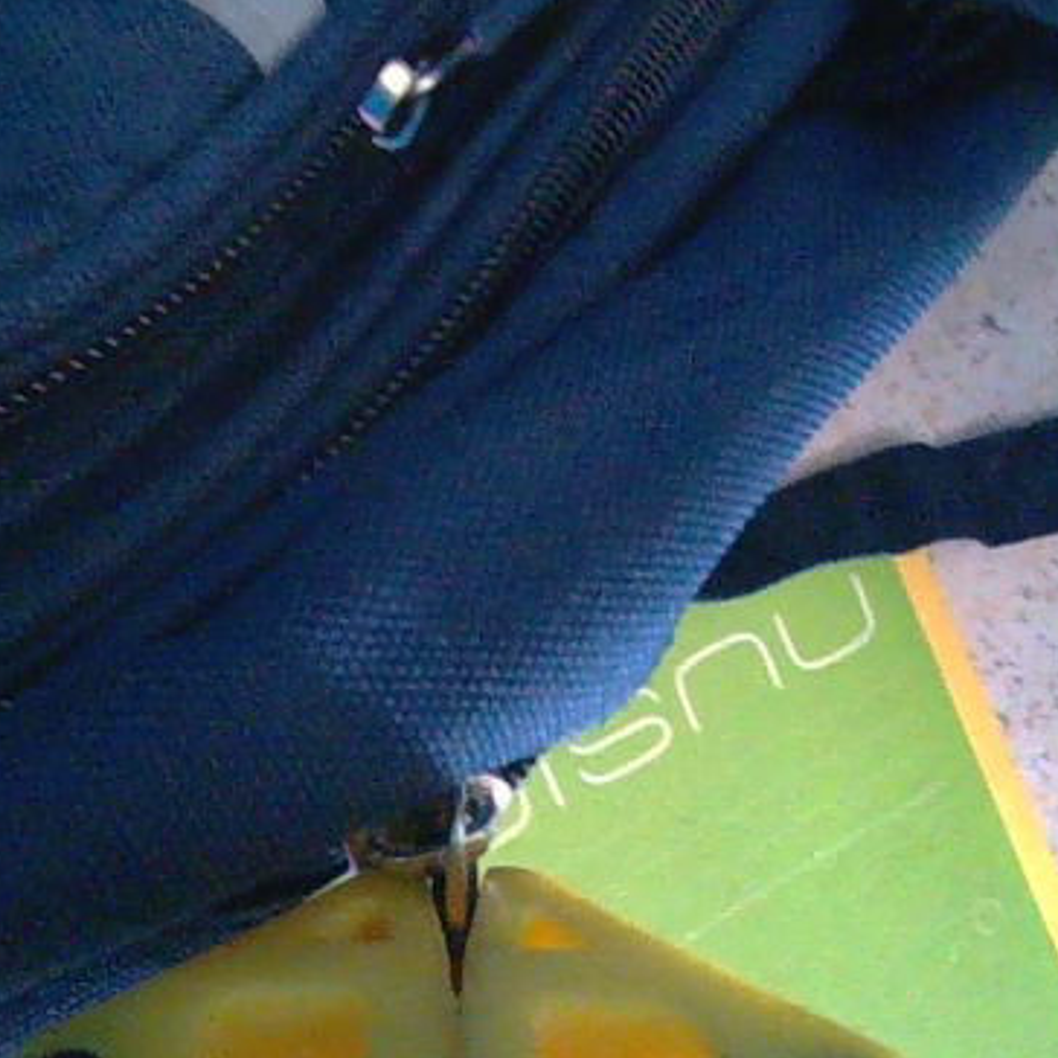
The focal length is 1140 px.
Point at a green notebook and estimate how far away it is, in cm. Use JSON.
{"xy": [806, 809], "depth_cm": 21.1}
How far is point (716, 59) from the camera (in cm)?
14.0
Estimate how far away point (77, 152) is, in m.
0.110
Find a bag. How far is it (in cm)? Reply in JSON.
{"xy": [161, 451], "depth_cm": 12.4}
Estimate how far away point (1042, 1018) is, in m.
0.221
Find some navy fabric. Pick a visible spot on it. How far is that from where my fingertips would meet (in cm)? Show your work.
Where the fingertips would meet: pixel (457, 940), depth ≈ 9.3 cm
Navy fabric: pixel (1033, 481), depth ≈ 23.6 cm
Ahead = object depth − fingertip depth = 23.6 − 9.3 = 14.3 cm
Right of the fingertips ≈ 12.3 cm
Down from the fingertips ≈ -4.3 cm
Distance = √(ahead² + right² + down²) = √(14.3² + 12.3² + (-4.3)²) = 19.3 cm
